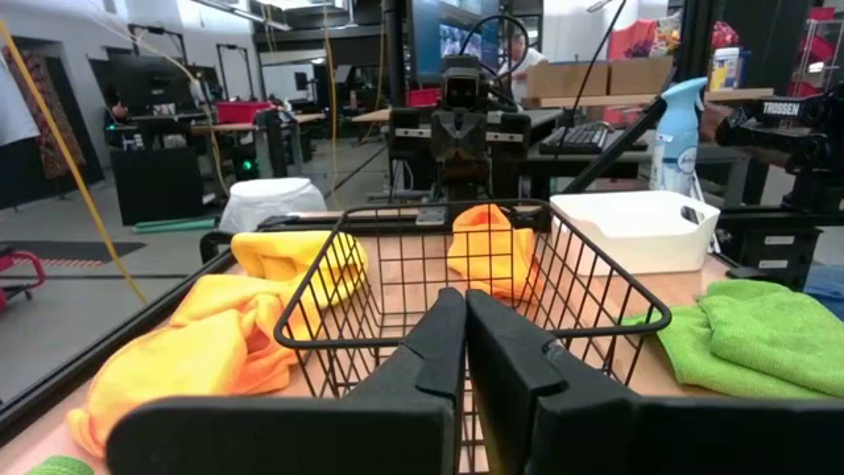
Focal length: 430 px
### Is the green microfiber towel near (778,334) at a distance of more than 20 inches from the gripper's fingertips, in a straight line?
no

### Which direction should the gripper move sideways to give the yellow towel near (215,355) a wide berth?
right

